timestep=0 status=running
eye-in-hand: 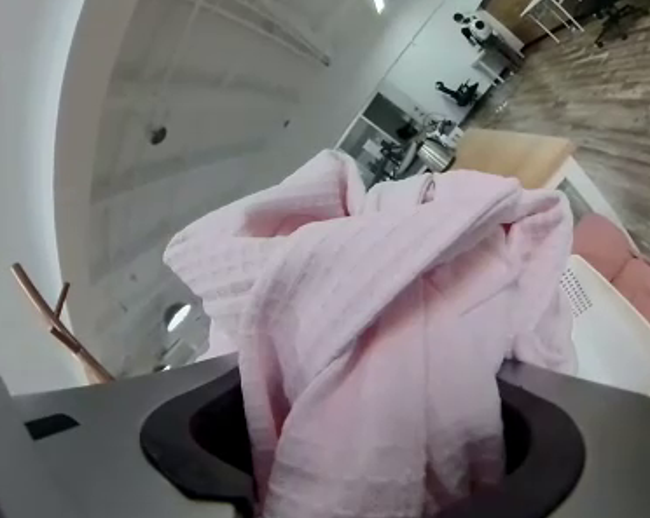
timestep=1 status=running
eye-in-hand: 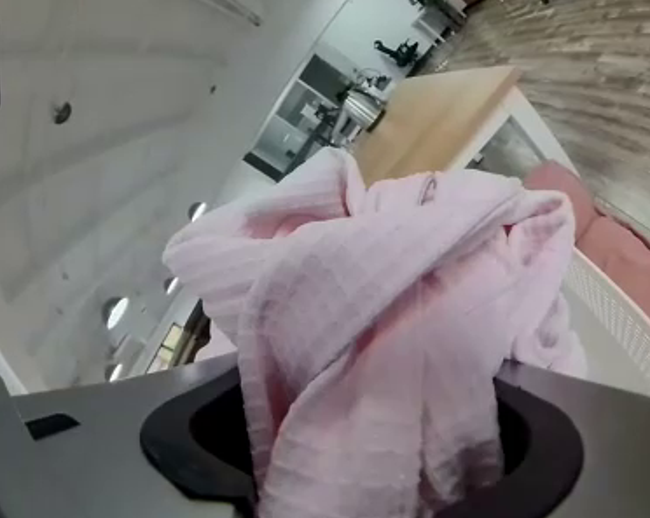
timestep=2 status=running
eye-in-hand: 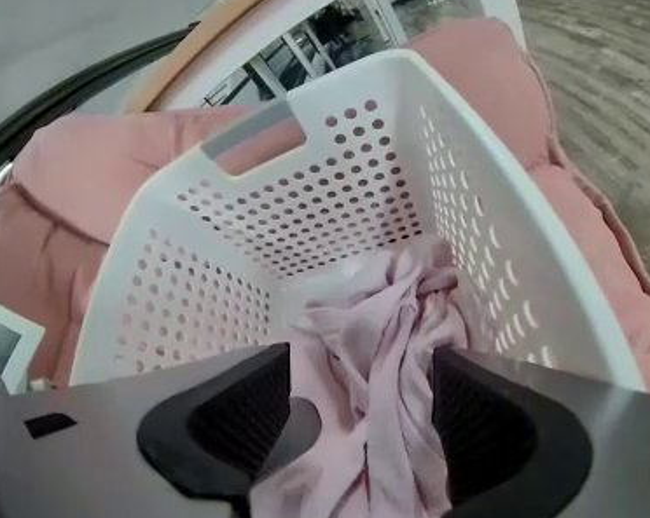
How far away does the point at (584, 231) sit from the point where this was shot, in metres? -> 0.16
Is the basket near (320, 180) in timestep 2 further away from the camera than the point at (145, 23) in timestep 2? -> No
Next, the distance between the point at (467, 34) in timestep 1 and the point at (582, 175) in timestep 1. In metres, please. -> 3.70
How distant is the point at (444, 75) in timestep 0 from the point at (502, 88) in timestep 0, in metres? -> 1.17
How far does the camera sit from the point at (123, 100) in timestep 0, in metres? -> 1.94
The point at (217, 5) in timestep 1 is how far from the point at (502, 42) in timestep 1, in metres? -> 3.79
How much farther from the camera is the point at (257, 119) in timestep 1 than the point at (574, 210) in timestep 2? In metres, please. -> 4.80
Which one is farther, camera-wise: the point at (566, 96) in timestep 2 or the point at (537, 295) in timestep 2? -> point at (566, 96) in timestep 2
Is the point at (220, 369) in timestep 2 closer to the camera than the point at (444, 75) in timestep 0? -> Yes
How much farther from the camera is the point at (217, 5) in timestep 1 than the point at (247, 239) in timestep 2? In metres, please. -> 2.35
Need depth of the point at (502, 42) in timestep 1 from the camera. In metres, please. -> 1.72
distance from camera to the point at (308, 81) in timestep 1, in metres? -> 4.68
